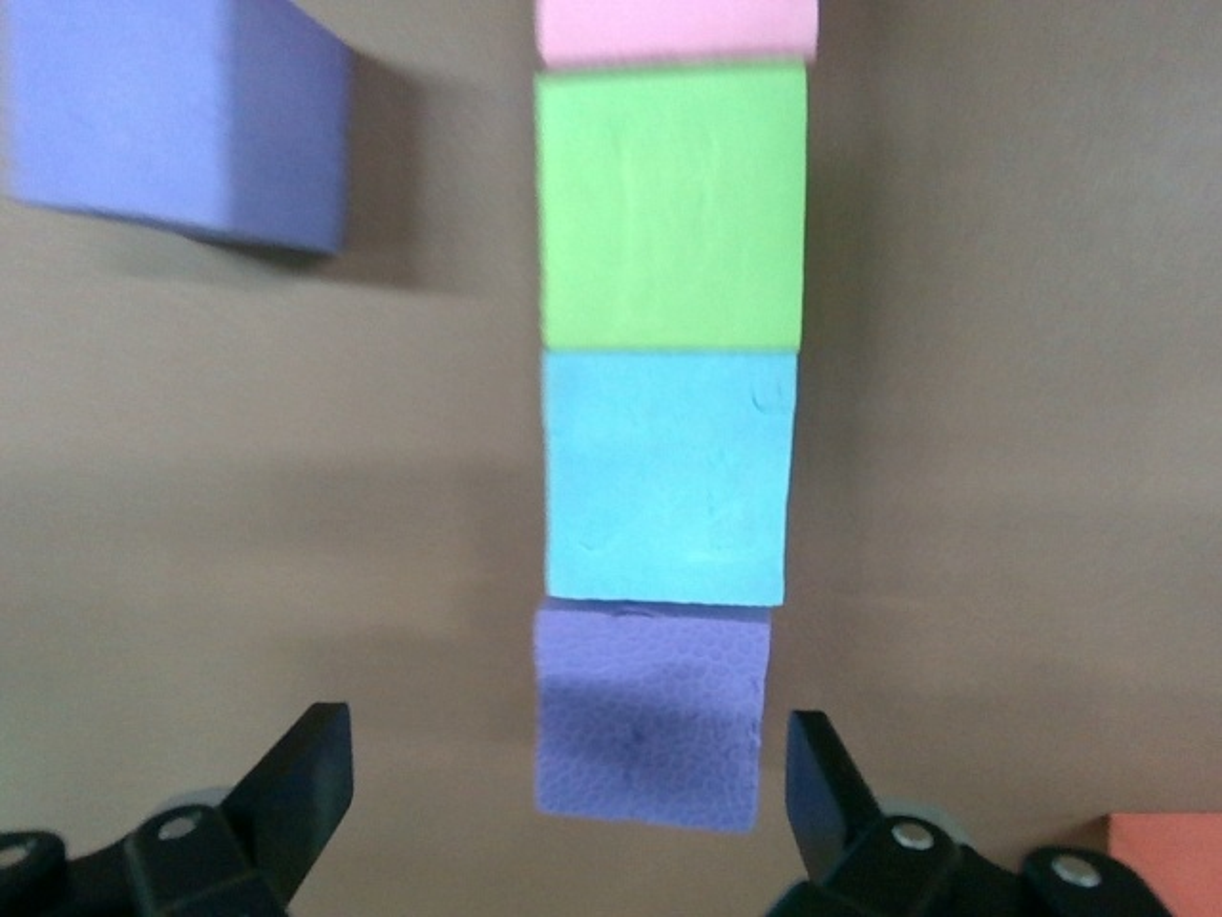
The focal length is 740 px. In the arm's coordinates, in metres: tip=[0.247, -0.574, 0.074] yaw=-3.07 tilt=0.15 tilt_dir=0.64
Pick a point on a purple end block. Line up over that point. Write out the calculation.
Purple end block: pixel (653, 717)
Going straight down, the gripper lands at: (586, 700)
Gap right in the picture ≈ 0.018 m
Gap up in the picture ≈ -0.003 m
Picture right, in the arm's axes = (cos(yaw), sin(yaw)) = (cos(-3.07), sin(-3.07)) = (-0.997, -0.072)
Picture up, in the arm's axes = (-sin(yaw), cos(yaw)) = (0.072, -0.997)
Move = gap right * picture right + gap up * picture up = 0.018 * (-0.997, -0.072) + (-0.003) * (0.072, -0.997) = (-0.018, 0.002) m
New position = tip + move = (0.247, -0.574) + (-0.018, 0.002) = (0.229, -0.572) m
Length of the move = sqrt((-0.018)^2 + 0.002^2) = 0.018 m
Already lined up (within 0.02 m)? 0.018 < 0.02, so yes
